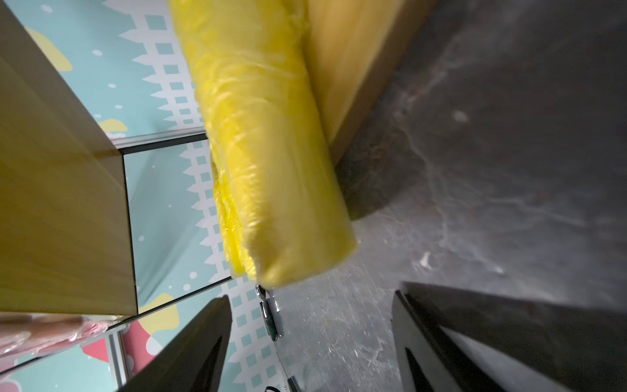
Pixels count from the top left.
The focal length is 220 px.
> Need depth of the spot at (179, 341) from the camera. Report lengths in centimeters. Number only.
6.6
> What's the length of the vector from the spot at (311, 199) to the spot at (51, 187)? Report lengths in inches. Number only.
7.9
